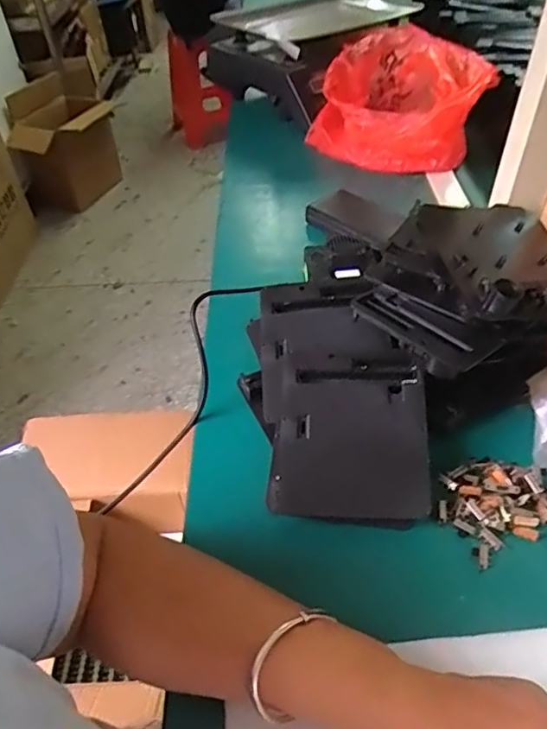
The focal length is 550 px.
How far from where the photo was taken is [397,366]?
1.469 ft

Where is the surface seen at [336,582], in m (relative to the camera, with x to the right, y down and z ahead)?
(0.046, 0.160, 0.396)

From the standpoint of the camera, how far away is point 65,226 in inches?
85.26

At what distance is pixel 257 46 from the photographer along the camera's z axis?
1047 millimetres

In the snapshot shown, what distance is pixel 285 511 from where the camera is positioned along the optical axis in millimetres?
415

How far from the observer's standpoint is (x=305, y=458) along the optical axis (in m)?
0.423

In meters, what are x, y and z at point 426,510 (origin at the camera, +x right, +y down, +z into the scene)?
(0.112, 0.107, 0.397)

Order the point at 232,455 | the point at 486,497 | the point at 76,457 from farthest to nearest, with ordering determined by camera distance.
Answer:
the point at 76,457 → the point at 232,455 → the point at 486,497

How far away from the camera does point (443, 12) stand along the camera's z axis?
1183mm

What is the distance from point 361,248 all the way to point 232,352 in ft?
0.663

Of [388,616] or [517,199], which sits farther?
[517,199]

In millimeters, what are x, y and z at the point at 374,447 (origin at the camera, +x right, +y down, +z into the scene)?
(78, 64, 420)

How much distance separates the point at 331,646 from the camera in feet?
0.965

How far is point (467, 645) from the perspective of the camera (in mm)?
337

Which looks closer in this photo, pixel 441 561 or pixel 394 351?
pixel 441 561

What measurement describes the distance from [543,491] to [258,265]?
43.2 cm

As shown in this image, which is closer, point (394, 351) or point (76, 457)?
point (394, 351)

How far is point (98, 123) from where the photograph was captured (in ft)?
7.506

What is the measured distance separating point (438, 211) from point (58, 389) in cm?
133.9

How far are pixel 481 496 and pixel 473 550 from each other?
44 millimetres

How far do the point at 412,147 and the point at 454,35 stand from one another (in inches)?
20.38

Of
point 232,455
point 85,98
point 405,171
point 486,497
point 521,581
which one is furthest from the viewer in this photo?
point 85,98

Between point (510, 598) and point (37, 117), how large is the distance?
249.4 cm
